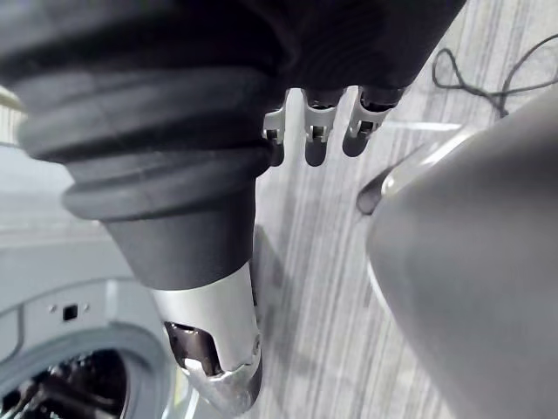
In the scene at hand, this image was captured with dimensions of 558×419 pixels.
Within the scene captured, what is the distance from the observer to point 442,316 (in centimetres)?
14.9

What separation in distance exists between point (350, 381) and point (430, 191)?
587 mm

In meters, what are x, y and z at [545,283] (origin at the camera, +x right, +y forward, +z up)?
(0.105, 0.099, -0.025)

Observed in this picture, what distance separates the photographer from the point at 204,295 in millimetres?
65

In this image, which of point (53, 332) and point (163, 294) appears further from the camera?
point (53, 332)

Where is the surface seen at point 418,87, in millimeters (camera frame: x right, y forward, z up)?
(289, 523, 261)

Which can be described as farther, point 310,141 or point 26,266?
point 26,266

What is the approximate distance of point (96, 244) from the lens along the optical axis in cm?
29.2

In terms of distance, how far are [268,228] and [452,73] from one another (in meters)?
0.492

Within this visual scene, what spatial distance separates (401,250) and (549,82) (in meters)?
0.536

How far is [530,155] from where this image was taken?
0.111 m

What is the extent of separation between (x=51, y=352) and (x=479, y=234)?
369mm

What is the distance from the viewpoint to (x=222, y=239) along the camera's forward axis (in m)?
0.061

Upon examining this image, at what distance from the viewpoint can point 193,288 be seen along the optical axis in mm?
64

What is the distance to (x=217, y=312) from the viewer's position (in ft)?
0.224

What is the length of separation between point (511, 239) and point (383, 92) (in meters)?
0.083

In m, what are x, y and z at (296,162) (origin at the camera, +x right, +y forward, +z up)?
(0.058, 0.628, 0.135)

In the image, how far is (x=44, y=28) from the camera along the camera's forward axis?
0.117ft

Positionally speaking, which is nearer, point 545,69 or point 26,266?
point 26,266

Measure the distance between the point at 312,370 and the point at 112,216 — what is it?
700 mm

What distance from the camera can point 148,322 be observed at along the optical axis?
0.365m

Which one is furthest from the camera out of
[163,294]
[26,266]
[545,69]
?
[545,69]

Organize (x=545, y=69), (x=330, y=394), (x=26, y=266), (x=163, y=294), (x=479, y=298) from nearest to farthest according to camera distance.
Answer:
(x=163, y=294) < (x=479, y=298) < (x=26, y=266) < (x=545, y=69) < (x=330, y=394)
